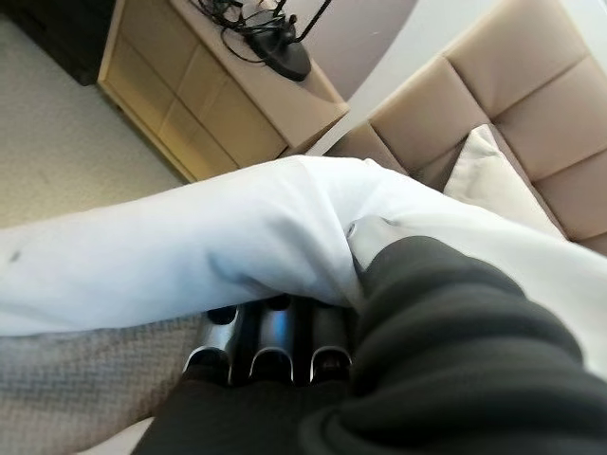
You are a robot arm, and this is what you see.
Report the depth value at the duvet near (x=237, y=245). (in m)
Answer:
0.09 m.
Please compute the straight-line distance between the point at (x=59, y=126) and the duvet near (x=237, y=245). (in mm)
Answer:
816 mm.
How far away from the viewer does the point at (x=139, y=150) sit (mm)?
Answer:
741 mm.
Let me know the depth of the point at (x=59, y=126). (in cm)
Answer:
65 cm.
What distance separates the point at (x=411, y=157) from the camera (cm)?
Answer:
78 cm.
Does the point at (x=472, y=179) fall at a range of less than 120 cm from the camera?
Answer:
Yep.
